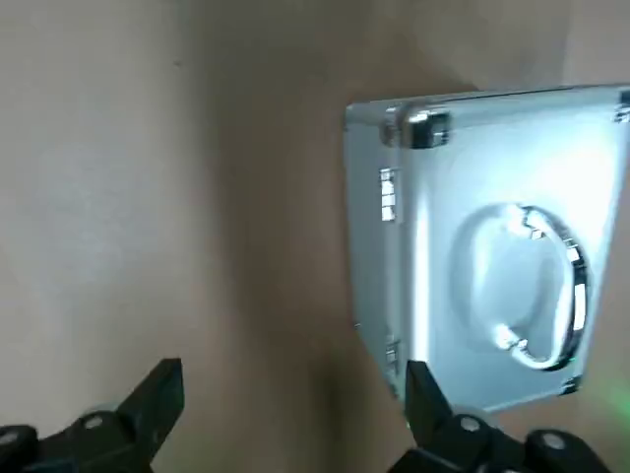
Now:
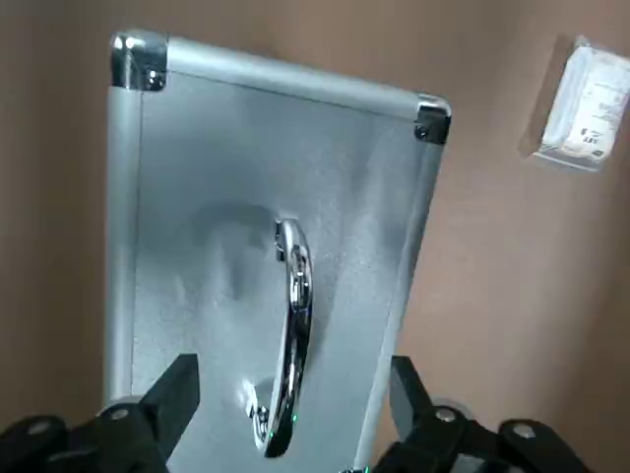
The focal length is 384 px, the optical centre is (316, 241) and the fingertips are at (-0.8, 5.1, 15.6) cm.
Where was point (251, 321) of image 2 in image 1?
[501, 283]
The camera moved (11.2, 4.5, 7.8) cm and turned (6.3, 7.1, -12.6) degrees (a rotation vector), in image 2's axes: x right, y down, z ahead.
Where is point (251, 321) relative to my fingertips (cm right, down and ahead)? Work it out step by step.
Same point in image 1: (501, 283)
Lens distortion: small
Without the rotation = (501, 283) rotated by (-6.3, -7.1, 12.6) degrees = (432, 357)
Shift in x = 432 − 251 = 181 px
Pixels from centre = 432 − 316 = 116 px
Depth = (focal length × move right − pixels from centre × move ahead) ÷ shift = (384 × 11.2 − 116 × 7.8) ÷ 181 = (4300.8 − 904.8) ÷ 181 = 3396 ÷ 181 = 18.8 cm
Right of the camera = (x − centre x) × depth ÷ focal length = (251 − 316) × 18.8 ÷ 384 = -3.2 cm
Down from the camera = (y − centre y) × depth ÷ focal length = (321 − 241) × 18.8 ÷ 384 = 3.9 cm
Offset = (right, down, depth) − fingertips = (-3.2, 3.9, 18.8) − (-0.8, 5.1, 15.6) = (-2.4, -1.2, 3.2) cm
Between the fingers? no
